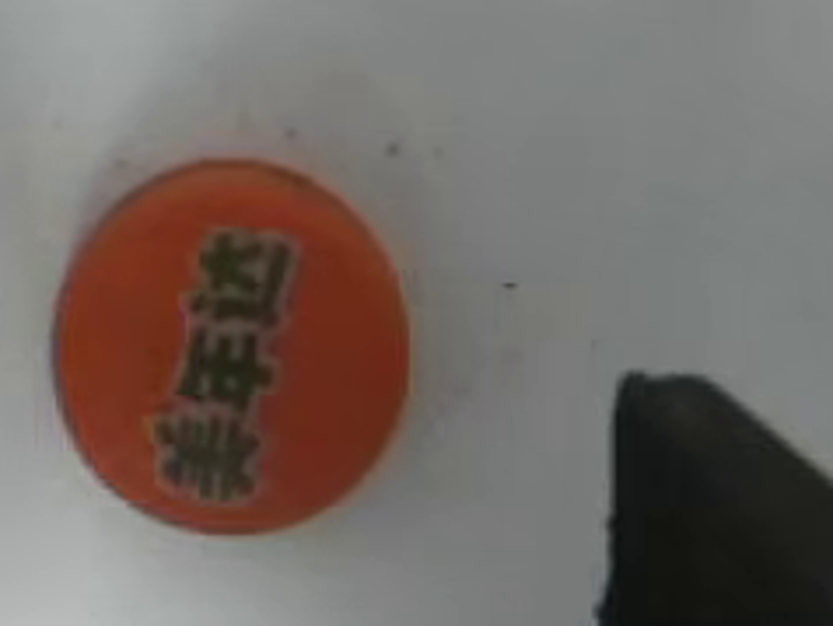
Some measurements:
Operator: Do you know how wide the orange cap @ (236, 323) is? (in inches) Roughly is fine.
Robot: 1 inch.
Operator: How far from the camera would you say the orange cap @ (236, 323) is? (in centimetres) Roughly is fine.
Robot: 13 centimetres.
